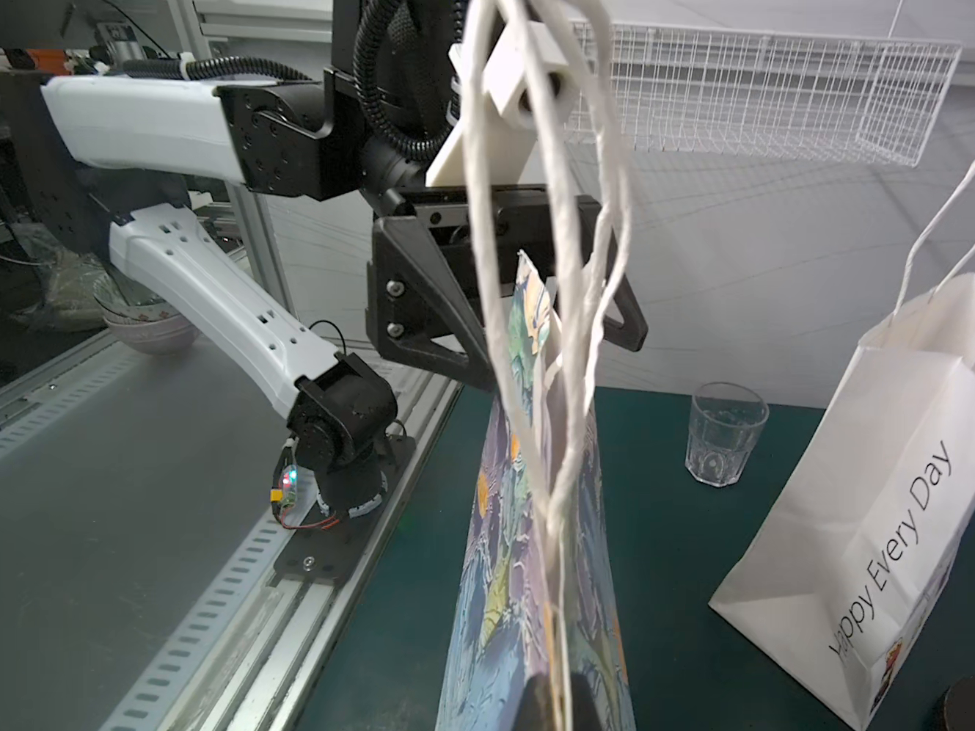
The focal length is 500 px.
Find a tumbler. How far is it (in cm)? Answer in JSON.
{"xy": [725, 437], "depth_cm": 55.1}
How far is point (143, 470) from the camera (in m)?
0.548
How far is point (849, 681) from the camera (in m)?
0.389
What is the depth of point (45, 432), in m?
0.583
